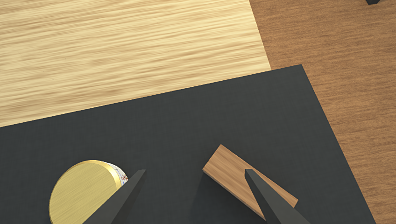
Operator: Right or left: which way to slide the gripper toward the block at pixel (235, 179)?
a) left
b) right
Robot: b)
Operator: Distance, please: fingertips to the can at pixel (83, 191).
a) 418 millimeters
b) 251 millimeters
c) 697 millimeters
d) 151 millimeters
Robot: d)
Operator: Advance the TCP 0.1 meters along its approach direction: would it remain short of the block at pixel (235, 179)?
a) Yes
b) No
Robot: b)
